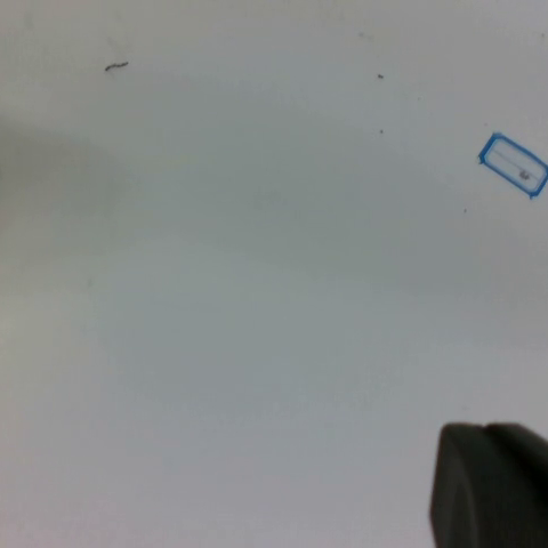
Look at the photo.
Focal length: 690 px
What's the biggest dimension of the small blue-outlined label in mm? Leave out the unit. (Use "missing" if it's out of view.)
Answer: 40
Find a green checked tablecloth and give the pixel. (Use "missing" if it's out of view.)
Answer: missing
